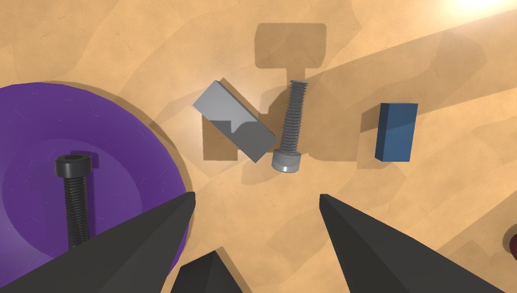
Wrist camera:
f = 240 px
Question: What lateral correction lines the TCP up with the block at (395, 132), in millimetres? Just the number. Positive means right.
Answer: 120

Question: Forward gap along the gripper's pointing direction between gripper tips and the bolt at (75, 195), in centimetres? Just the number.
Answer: 5.8

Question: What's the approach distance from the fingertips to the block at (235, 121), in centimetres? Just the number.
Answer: 5.7

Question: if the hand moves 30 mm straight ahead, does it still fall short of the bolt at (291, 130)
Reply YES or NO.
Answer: YES

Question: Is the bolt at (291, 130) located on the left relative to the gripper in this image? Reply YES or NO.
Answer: NO

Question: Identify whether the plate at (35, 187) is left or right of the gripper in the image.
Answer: left

